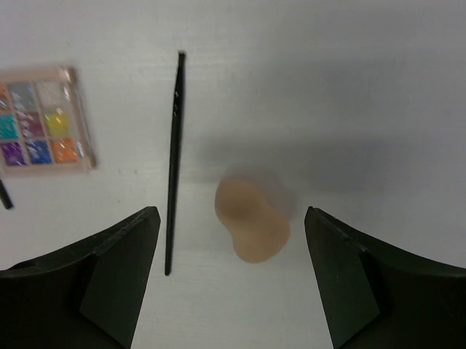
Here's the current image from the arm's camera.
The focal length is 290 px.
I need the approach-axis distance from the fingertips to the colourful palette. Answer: 7 centimeters.
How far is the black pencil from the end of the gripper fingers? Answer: 7 centimeters.
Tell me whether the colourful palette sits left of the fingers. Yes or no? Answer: Yes.
